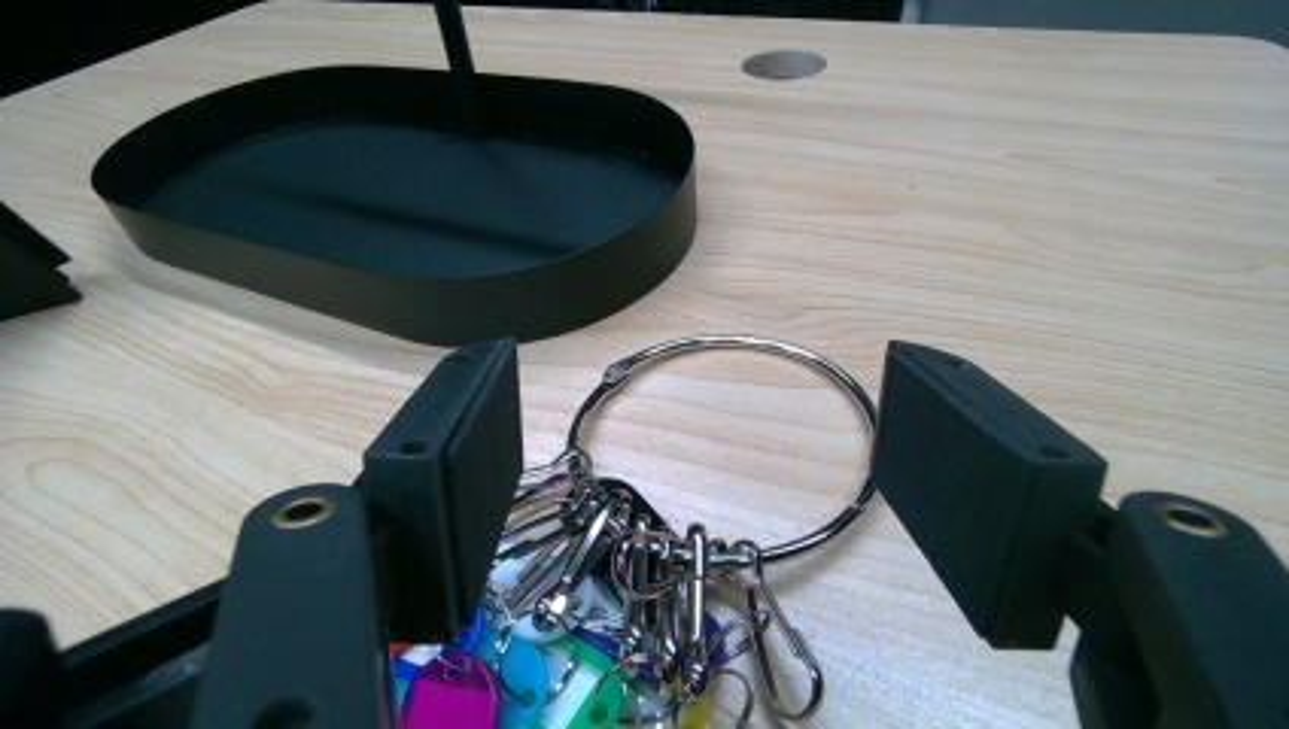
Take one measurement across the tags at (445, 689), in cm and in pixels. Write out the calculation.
True size ≈ 1.8 cm
Endpoints: (411, 689), (500, 689)
Apparent size = 500 - 411 = 89 px
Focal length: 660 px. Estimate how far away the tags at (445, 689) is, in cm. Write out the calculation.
Depth = focal length · true size / apparent size = 660 · 1.8 / 89 = 13.3 cm
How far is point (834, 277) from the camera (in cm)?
23.8
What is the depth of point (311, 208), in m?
0.313
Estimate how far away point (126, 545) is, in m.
0.180
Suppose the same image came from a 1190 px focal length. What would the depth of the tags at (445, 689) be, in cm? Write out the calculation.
Depth = focal length · true size / apparent size = 1190 · 1.8 / 89 = 24.1 cm
